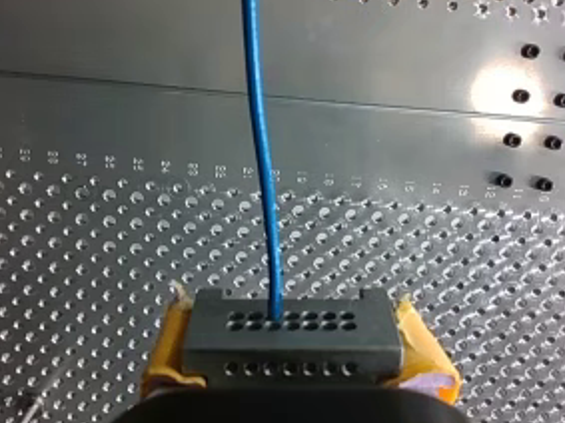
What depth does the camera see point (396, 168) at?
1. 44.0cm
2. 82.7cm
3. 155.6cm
1
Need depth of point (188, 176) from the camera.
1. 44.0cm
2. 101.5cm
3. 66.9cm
1
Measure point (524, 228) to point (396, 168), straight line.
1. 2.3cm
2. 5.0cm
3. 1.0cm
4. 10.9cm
4
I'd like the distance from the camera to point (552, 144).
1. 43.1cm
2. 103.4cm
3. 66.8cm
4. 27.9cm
1
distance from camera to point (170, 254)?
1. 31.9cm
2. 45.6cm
2
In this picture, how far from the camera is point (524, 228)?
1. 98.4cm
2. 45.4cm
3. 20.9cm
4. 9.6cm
2
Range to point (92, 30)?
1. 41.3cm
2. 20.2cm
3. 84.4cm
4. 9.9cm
1
